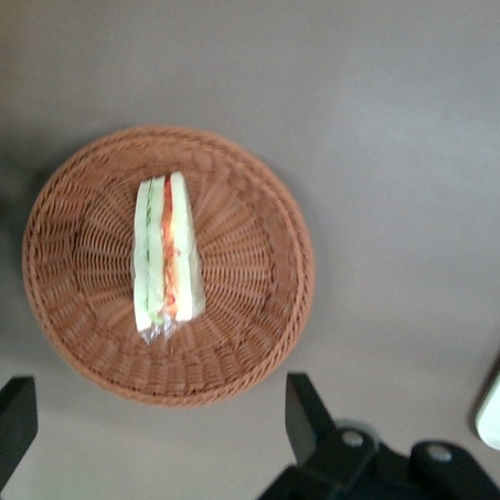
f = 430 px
Sorting the image centre and the sandwich by x ascending, which comes first, the centre or the object?
A. the object
B. the centre
Answer: A. the object
If a marble started at the sandwich and rolled straight toward the left edge of the photo, would it cross the photo's centre line?
A. no
B. yes
Answer: A. no
Would the centre of the photo get closer to the basket located at (81, 301) if the basket located at (81, 301) were nudged slightly leftward?
A. no
B. yes
Answer: A. no
